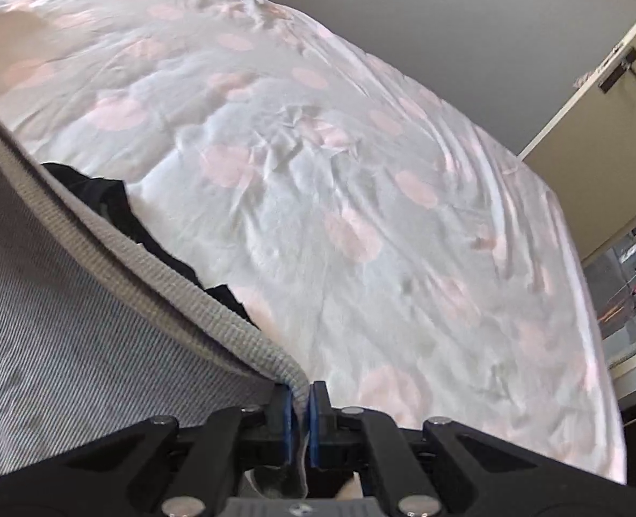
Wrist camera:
Pixel [295, 172] appears at a camera distance of 47 centimeters.
Pixel [366, 354] has a depth from the camera of 35 centimeters.
From the viewpoint of this photo, pixel [212, 233] is 36 centimeters away.
Going straight from pixel [427, 39] to pixel [445, 125] covers 93 centimeters.
In camera coordinates, pixel [445, 125] has a depth of 83 centimeters.
Weighing pixel [522, 22] against pixel [170, 36] for camera distance, the nearer is pixel [170, 36].
The 3D distance between pixel [366, 354] and pixel [522, 22] comes to 165 centimeters.
